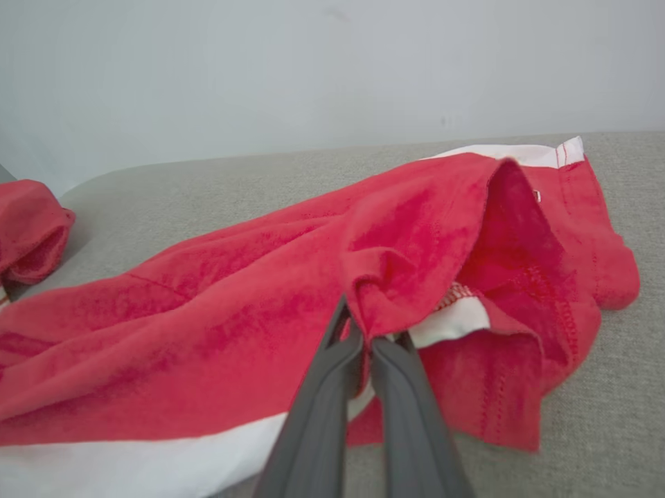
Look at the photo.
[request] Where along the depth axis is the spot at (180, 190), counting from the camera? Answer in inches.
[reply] Around 13.9 inches.
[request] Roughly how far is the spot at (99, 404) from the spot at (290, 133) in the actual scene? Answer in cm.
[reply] 55.5 centimeters
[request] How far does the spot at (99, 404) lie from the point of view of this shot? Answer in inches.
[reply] The camera is 5.7 inches from the spot at (99, 404).
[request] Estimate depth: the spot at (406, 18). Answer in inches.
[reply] It's roughly 16.8 inches from the lens.
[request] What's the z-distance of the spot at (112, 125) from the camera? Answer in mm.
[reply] The spot at (112, 125) sits about 764 millimeters away.
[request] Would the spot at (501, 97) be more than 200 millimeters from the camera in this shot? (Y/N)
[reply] Y
